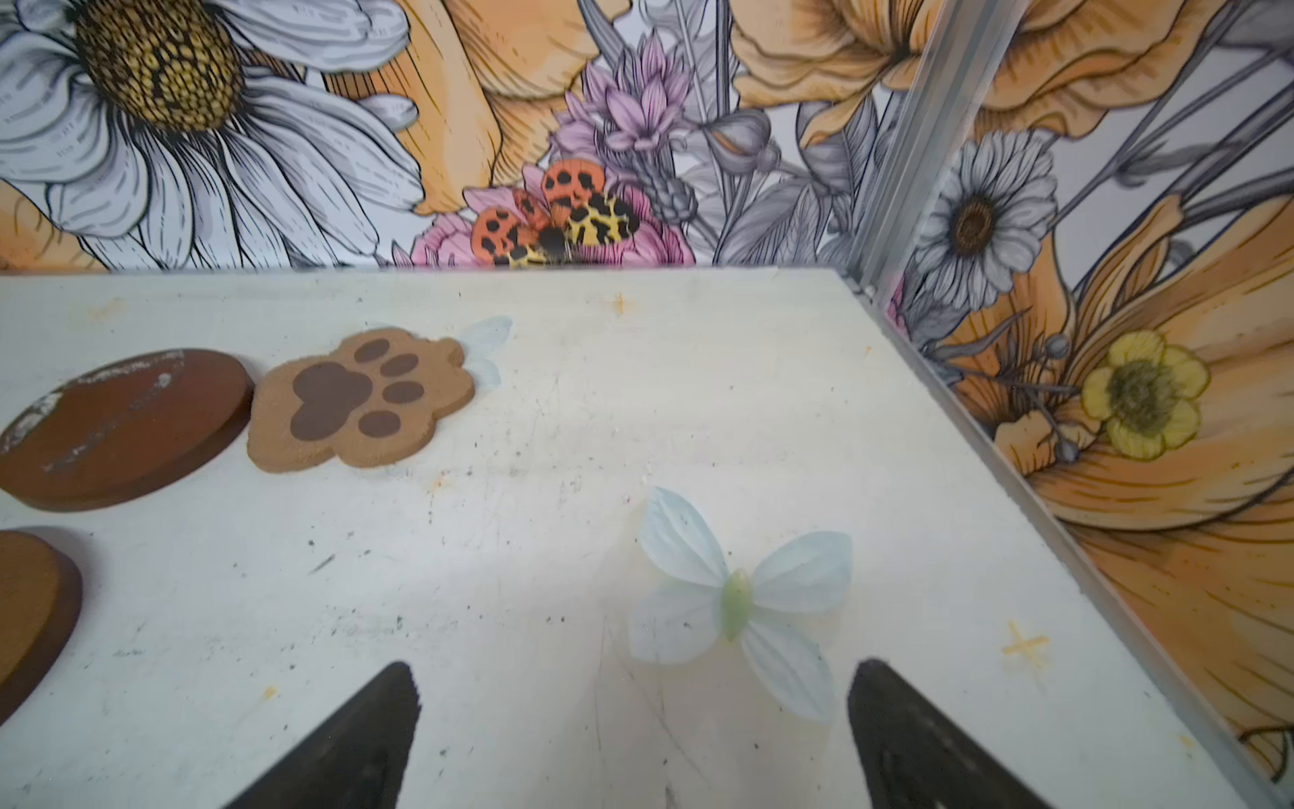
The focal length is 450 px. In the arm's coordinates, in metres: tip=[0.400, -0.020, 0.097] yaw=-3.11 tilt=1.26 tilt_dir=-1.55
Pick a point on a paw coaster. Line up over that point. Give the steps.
Paw coaster: pixel (357, 402)
Going straight down, the gripper lands at: (623, 782)
Offset right in the picture ≈ -0.160 m
Offset up in the picture ≈ 0.173 m
Picture right, in the arm's axes = (cos(yaw), sin(yaw)) = (cos(-3.11), sin(-3.11)) = (-1.000, -0.032)
Picture up, in the arm's axes = (-sin(yaw), cos(yaw)) = (0.032, -1.000)
Move = offset right * picture right + offset up * picture up = -0.160 * (-1.000, -0.032) + 0.173 * (0.032, -1.000) = (0.166, -0.168) m
Target = tip + move = (0.400, -0.020) + (0.166, -0.168) = (0.566, -0.188) m
Distance to move = sqrt(0.166^2 + (-0.168)^2) = 0.236 m
Lined up before the move (within 0.02 m)? 0.236 >= 0.02, so no
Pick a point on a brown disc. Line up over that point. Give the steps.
Brown disc: pixel (141, 419)
Going straight down, the gripper lands at: (623, 782)
Offset right in the picture ≈ -0.265 m
Offset up in the picture ≈ 0.152 m
Picture right, in the arm's axes = (cos(yaw), sin(yaw)) = (cos(-3.11), sin(-3.11)) = (-1.000, -0.032)
Picture up, in the arm's axes = (-sin(yaw), cos(yaw)) = (0.032, -1.000)
Move = offset right * picture right + offset up * picture up = -0.265 * (-1.000, -0.032) + 0.152 * (0.032, -1.000) = (0.270, -0.144) m
Target = tip + move = (0.400, -0.020) + (0.270, -0.144) = (0.670, -0.164) m
Distance to move = sqrt(0.270^2 + (-0.144)^2) = 0.306 m
Lined up before the move (within 0.02 m)? 0.306 >= 0.02, so no
